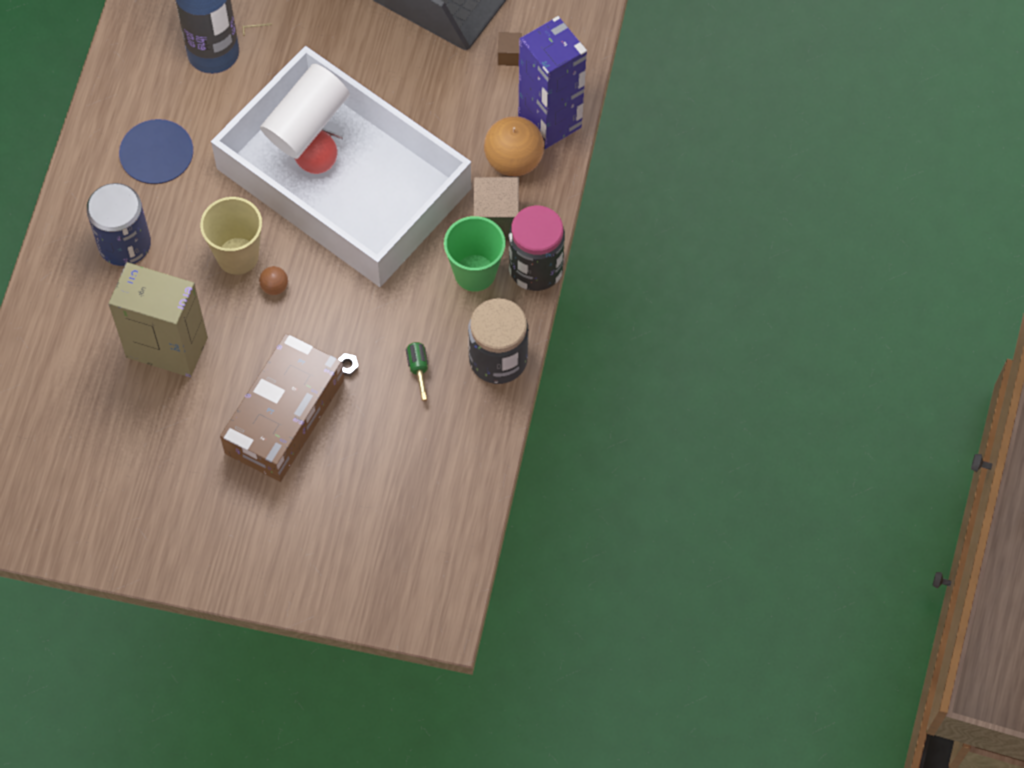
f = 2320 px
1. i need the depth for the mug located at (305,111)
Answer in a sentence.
The range from the camera to the mug located at (305,111) is 3.15 m.
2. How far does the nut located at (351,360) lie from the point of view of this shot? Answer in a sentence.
Along the camera's viewing axis, the nut located at (351,360) is 3.14 m out.
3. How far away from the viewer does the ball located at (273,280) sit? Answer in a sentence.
The ball located at (273,280) has a depth from the camera of 3.16 m.
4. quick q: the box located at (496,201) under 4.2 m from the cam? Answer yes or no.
Yes.
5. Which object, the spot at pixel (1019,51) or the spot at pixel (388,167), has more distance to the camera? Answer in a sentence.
Of the spot at pixel (1019,51) and the spot at pixel (388,167), the camera is farther from the spot at pixel (1019,51).
